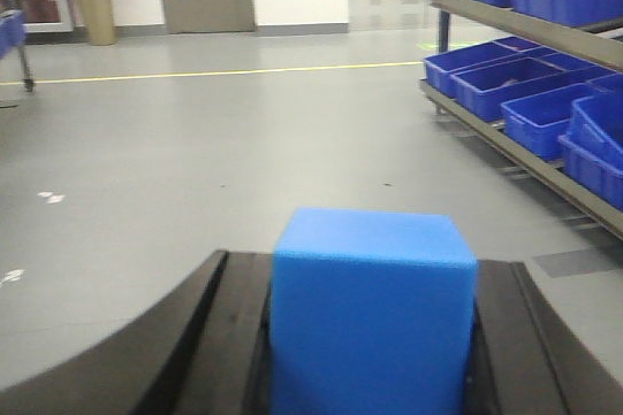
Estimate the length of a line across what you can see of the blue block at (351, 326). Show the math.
Real span ≈ 3.3 cm
Edges: (271, 322), (470, 332)
Apparent span = √((470 − 271)² + (332 − 322)²) = 199 px
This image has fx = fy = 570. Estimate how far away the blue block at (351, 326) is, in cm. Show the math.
Distance = focal length × real span ÷ apparent span = 570 × 3.3 ÷ 199 = 9.5 cm
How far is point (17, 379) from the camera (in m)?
1.441
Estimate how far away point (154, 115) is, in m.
3.231
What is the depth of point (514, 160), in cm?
246.3
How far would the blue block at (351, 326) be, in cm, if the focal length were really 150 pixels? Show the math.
Distance = focal length × real span ÷ apparent span = 150 × 3.3 ÷ 199 = 2.5 cm
